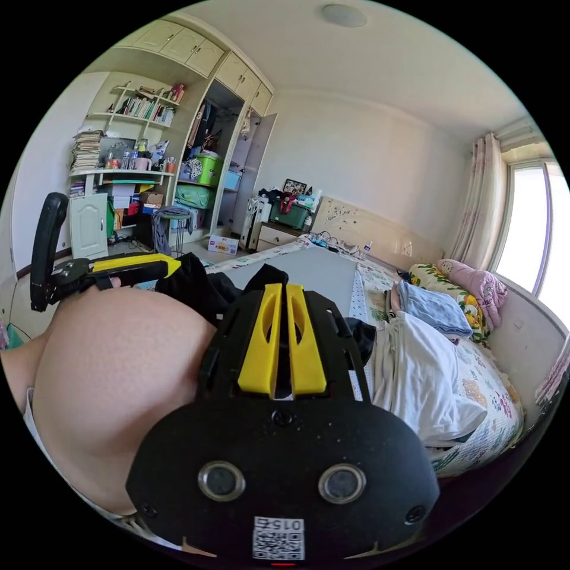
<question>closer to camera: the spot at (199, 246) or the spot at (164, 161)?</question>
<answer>The spot at (164, 161)</answer>
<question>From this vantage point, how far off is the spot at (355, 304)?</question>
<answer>92cm</answer>
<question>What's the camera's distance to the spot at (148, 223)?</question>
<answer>186cm</answer>
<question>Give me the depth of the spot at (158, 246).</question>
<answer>182cm</answer>
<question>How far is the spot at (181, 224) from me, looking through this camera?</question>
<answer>202cm</answer>
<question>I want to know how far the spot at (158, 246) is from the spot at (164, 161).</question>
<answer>132cm</answer>
